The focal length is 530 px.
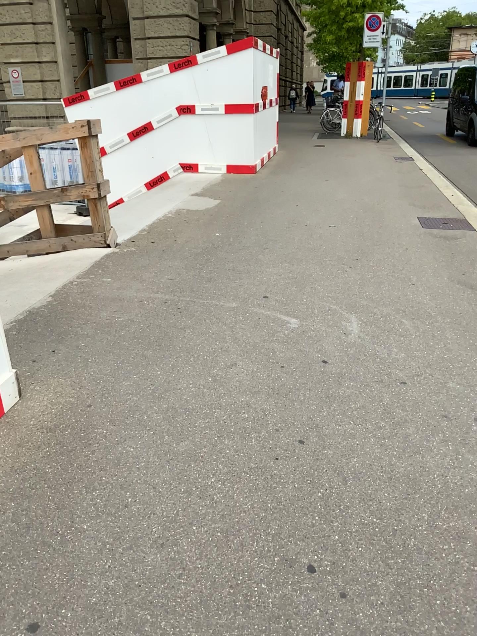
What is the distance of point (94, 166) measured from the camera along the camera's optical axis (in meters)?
4.71

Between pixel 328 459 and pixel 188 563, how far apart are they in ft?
2.39

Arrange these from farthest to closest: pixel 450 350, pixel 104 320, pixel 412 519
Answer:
pixel 104 320 > pixel 450 350 > pixel 412 519

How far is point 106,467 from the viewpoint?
208cm

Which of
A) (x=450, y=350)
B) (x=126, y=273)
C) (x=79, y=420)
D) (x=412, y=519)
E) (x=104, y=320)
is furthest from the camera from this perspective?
(x=126, y=273)

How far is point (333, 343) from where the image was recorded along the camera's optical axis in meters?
3.07

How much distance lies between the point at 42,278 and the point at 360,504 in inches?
121

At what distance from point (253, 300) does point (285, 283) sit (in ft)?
1.41

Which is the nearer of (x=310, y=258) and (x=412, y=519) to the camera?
(x=412, y=519)

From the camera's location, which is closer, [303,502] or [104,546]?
[104,546]

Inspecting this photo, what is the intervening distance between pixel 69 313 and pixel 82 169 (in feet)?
5.85

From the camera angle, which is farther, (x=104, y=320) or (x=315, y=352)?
(x=104, y=320)

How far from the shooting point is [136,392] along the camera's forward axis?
259 centimetres

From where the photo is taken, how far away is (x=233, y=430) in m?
2.32

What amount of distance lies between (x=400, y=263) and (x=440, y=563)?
309 centimetres

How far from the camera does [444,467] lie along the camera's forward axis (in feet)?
6.89

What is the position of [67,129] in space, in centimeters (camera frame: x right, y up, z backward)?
(-149, 162, -456)

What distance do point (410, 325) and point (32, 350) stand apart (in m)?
2.27

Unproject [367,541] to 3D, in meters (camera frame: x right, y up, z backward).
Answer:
(0.42, -0.75, -1.75)

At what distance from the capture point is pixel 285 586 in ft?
5.21

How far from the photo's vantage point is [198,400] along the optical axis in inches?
99.8

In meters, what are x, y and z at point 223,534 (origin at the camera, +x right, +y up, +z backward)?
(-0.05, -0.73, -1.77)

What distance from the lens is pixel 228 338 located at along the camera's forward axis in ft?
10.3
